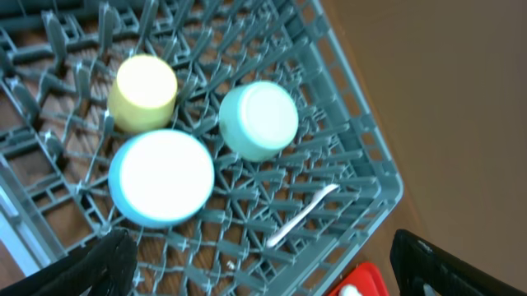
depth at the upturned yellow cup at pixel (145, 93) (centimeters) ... 27.7
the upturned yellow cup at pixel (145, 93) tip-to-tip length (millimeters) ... 93
